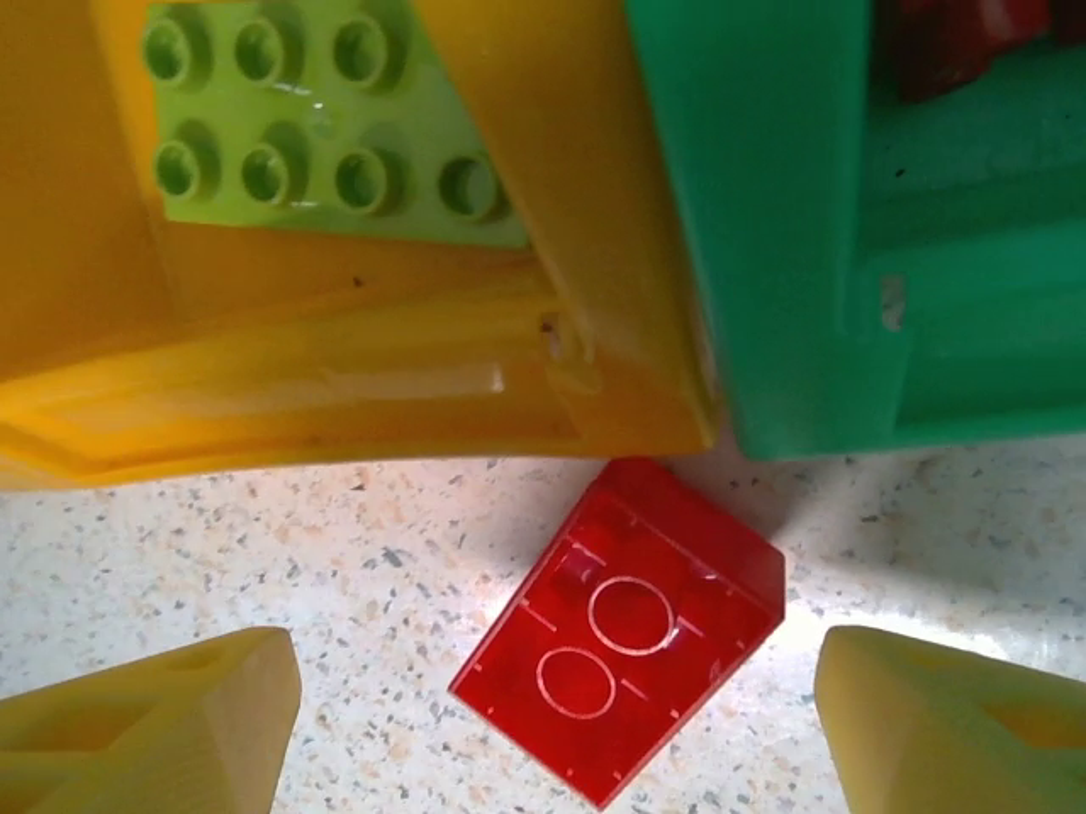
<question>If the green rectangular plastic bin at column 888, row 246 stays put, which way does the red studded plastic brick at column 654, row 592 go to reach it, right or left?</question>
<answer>right</answer>
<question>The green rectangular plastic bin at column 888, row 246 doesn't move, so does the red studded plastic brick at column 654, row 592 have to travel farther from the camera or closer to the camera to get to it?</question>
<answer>closer</answer>
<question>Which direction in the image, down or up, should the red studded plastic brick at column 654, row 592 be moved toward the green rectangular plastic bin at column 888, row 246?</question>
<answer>up</answer>
